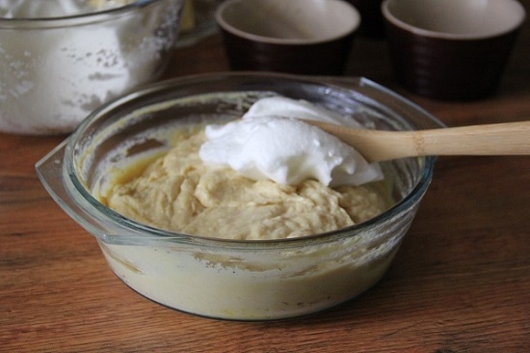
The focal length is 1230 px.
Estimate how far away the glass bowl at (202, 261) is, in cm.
66.1
